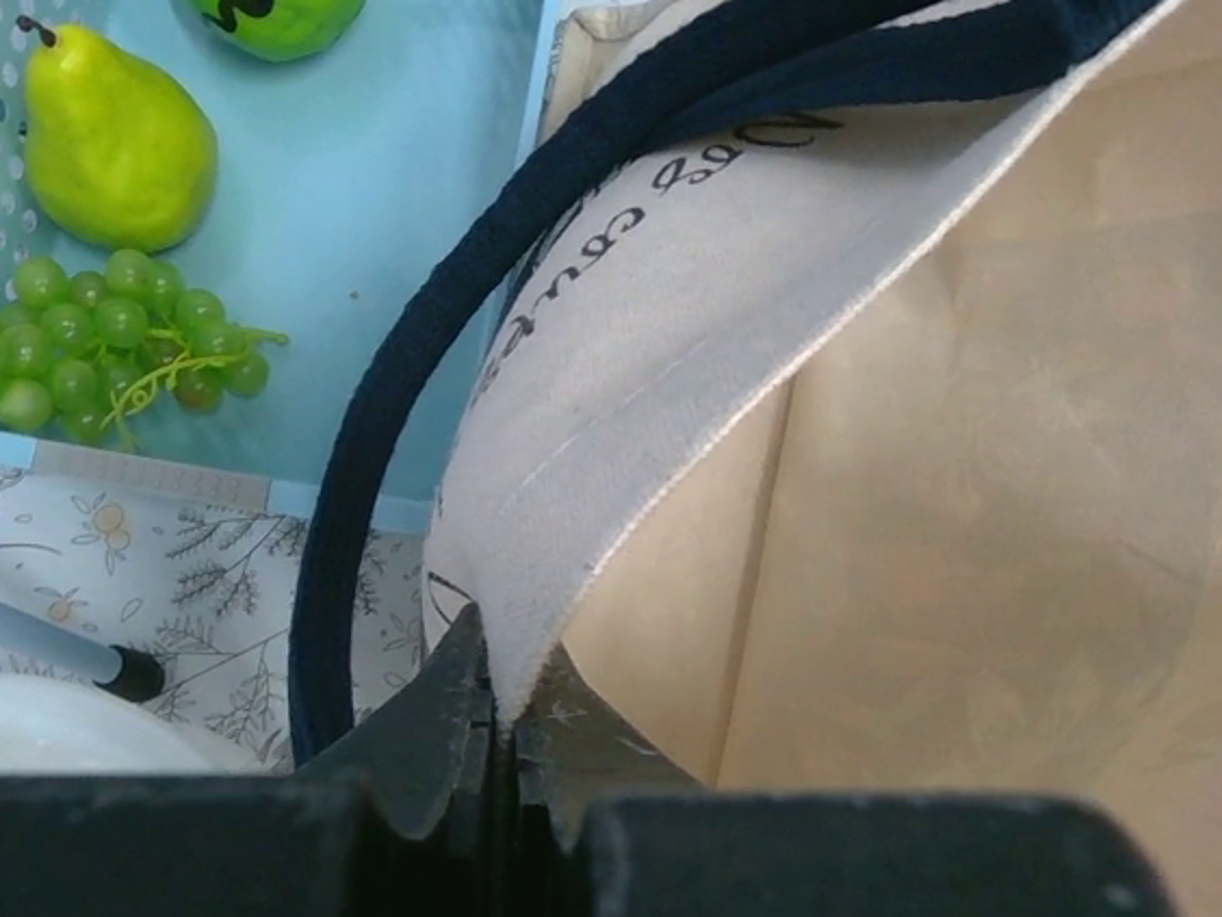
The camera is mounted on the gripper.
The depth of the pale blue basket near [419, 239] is 39.8 cm.
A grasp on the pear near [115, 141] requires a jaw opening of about 6.8 cm.
